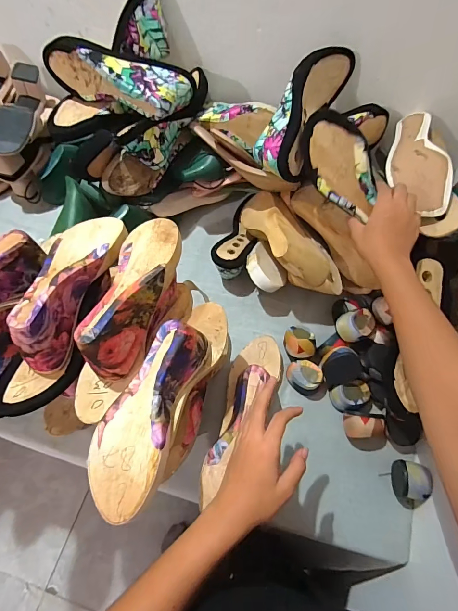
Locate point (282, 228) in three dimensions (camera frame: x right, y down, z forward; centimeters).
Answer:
(8.8, -12.6, 54.5)

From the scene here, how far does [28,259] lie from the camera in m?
0.46

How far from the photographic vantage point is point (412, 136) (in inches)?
20.86

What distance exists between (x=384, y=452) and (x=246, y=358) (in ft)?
0.90

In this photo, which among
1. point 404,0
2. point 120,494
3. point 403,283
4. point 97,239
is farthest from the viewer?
point 404,0

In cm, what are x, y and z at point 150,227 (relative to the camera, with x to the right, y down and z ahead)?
(-10.9, -10.9, 46.6)

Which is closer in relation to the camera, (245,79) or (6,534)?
(245,79)

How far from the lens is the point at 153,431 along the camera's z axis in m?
0.35

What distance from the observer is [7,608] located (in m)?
1.05

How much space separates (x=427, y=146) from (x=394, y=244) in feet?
0.68

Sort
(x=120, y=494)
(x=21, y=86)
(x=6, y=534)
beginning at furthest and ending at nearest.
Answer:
1. (x=6, y=534)
2. (x=21, y=86)
3. (x=120, y=494)

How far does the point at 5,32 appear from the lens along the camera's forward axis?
0.70 m

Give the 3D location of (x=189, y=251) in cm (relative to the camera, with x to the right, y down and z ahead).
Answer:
(-8.5, -11.6, 71.4)

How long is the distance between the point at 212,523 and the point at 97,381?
0.23 m

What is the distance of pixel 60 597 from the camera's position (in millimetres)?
1062

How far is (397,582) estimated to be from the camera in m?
0.47

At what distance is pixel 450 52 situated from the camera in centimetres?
56.6

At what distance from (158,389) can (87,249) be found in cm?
22.3

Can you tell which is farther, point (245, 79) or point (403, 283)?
point (245, 79)

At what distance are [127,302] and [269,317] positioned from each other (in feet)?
1.02

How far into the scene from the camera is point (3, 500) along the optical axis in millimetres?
1168

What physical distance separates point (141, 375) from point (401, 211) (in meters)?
0.39

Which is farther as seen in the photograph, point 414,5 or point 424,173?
point 414,5
